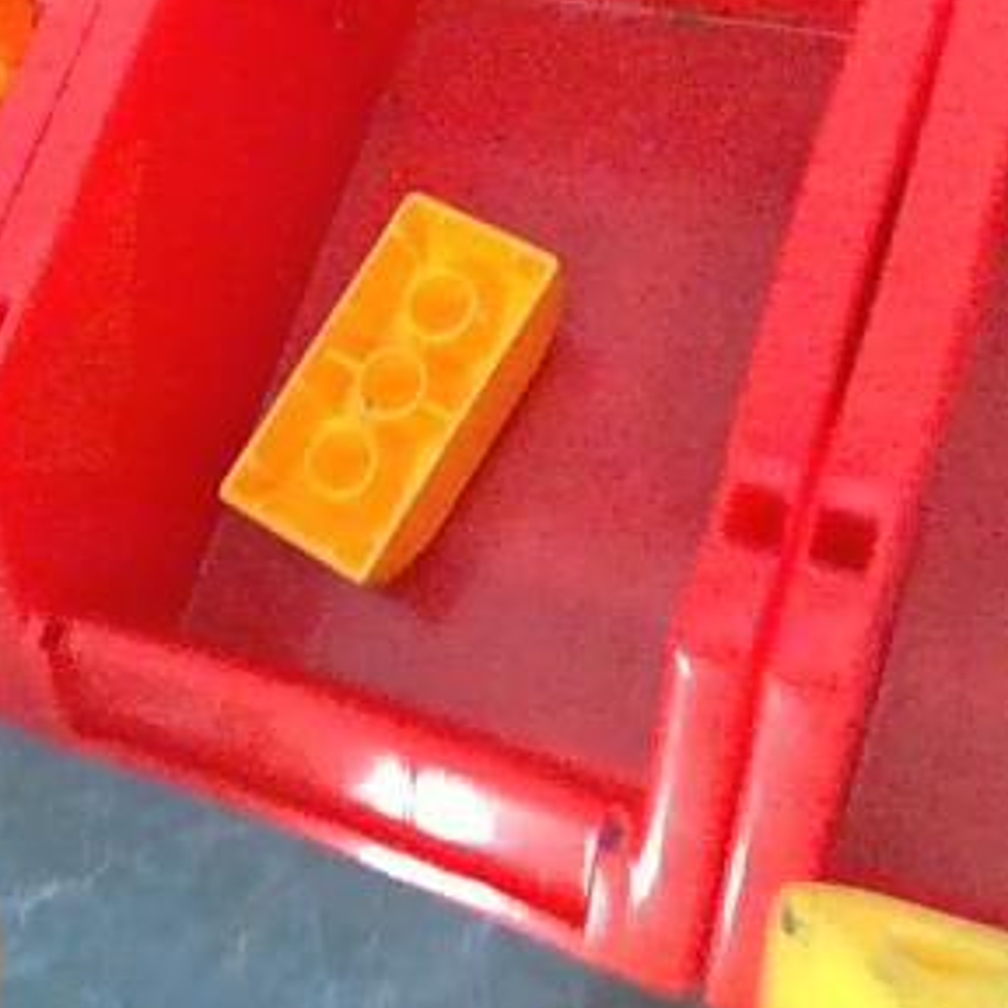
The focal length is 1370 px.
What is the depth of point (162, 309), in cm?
22.8
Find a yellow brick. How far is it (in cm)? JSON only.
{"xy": [386, 414], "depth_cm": 23.4}
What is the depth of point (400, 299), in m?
0.241
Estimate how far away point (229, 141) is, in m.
0.234
